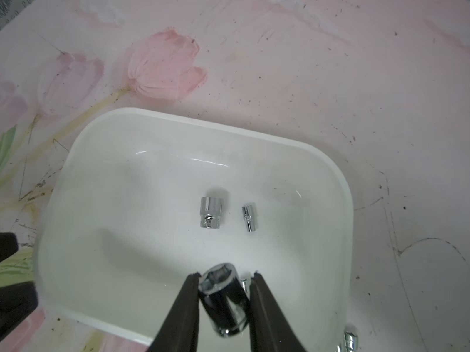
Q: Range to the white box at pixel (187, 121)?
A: 0.179 meters
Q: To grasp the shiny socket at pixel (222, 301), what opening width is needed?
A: 0.018 meters
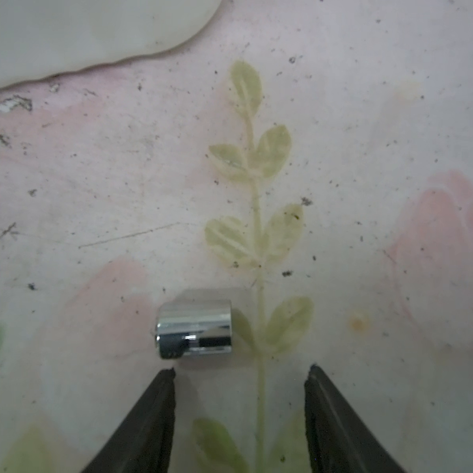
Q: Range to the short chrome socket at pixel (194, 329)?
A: 0.096 meters
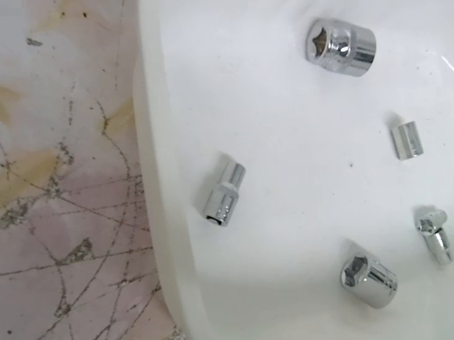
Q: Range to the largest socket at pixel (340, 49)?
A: 0.212 meters
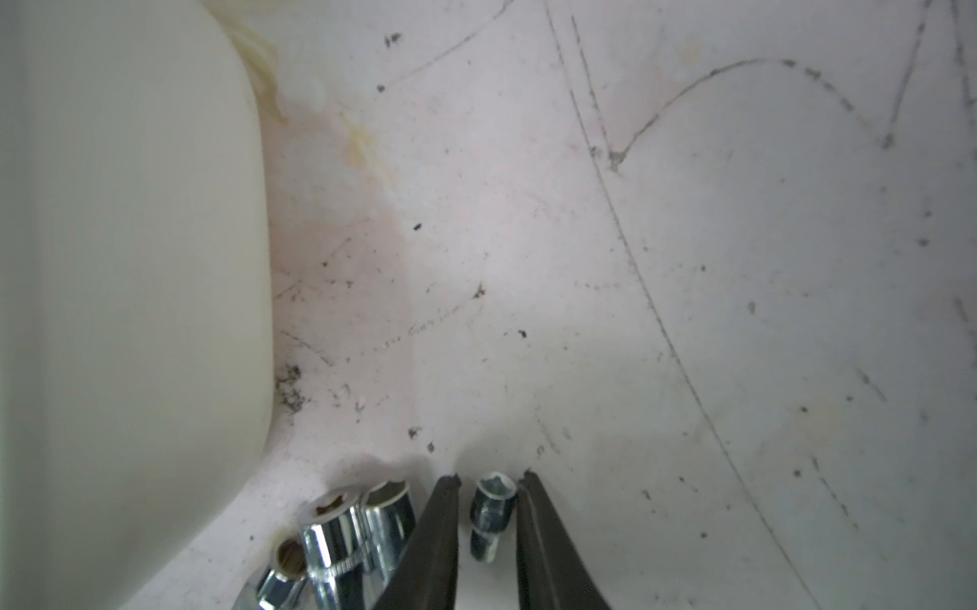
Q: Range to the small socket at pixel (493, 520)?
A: 0.093 meters
